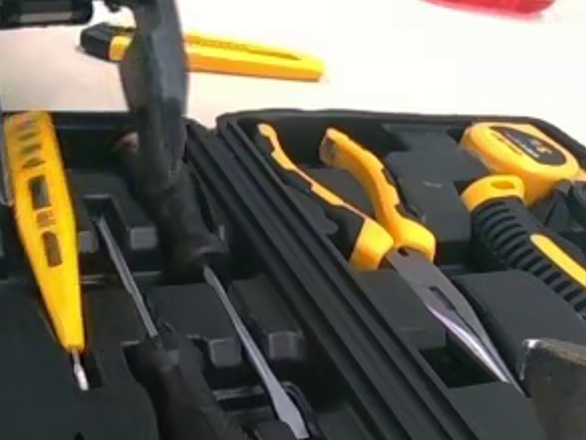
To grasp the screwdriver at pixel 43,199, what opening width is needed?

approximately 0.016 metres

